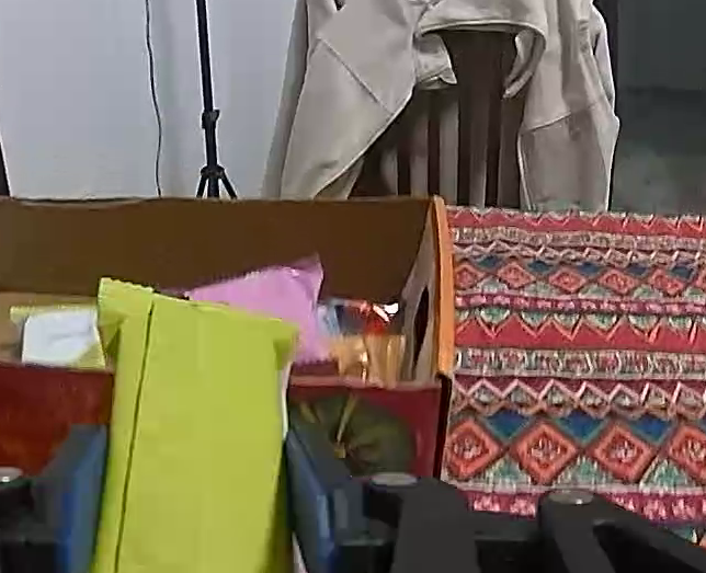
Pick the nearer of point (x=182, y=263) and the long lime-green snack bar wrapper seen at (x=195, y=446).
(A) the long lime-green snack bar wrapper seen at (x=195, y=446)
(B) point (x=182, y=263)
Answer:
A
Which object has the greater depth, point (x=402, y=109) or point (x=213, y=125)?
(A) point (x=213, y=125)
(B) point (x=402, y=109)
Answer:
A
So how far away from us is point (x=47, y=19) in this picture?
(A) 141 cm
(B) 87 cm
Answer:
A
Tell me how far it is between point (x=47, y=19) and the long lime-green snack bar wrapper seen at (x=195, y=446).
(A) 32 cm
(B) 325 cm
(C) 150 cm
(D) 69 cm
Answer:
C
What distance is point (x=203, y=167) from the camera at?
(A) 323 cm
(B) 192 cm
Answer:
B
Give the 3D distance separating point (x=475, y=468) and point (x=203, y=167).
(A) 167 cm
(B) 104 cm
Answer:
A
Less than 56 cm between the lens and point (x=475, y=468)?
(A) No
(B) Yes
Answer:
B
